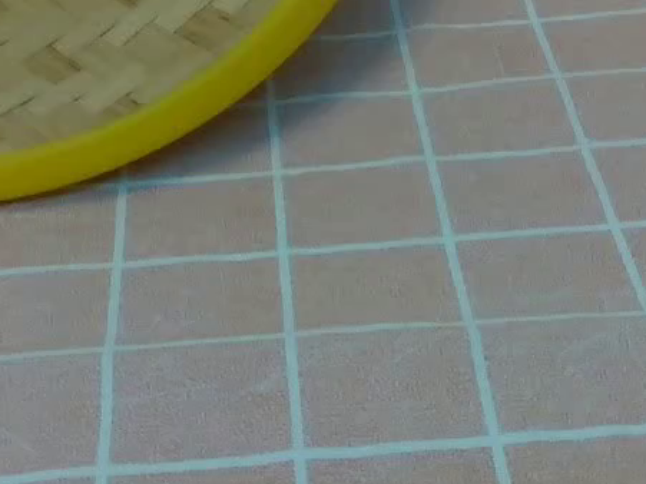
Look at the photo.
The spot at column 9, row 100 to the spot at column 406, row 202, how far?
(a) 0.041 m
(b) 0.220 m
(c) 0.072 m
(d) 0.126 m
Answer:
d
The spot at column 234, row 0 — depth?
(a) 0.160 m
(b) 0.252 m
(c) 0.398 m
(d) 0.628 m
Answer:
c
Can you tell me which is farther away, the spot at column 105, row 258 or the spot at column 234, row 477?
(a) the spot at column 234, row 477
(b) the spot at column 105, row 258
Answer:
b
